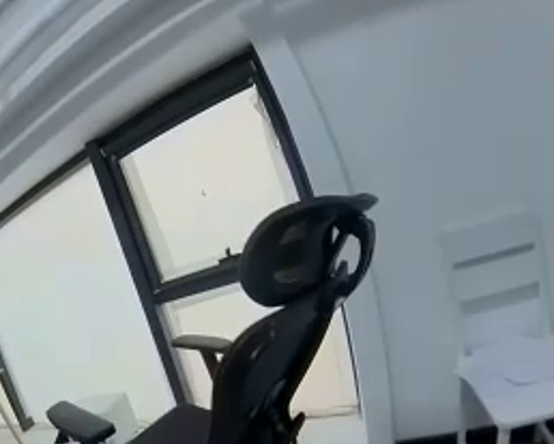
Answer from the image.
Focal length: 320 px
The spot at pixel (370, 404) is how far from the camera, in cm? 117 cm.
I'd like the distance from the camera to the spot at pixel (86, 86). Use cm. 131 cm.
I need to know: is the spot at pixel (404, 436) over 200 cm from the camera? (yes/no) No.
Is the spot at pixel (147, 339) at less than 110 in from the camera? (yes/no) Yes.
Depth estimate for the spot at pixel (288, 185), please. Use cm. 153 cm.
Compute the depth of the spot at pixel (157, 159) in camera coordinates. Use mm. 1605 mm.
